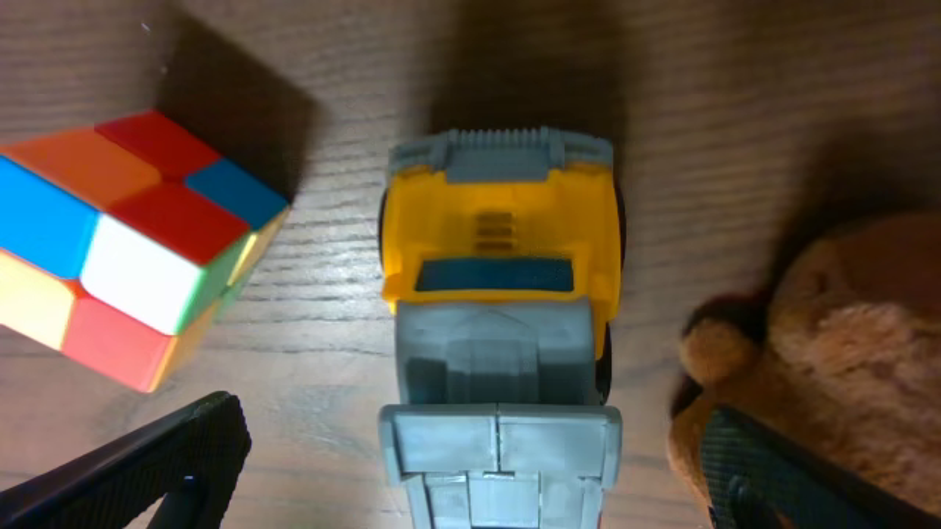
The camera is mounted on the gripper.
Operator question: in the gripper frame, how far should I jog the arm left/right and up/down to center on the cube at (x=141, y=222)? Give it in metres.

0.074 metres to the left, 0.034 metres up

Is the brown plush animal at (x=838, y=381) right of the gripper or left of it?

right

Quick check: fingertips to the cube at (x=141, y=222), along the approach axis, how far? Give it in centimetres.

3.0 centimetres

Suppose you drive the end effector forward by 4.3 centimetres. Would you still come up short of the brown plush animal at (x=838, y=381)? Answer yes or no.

no

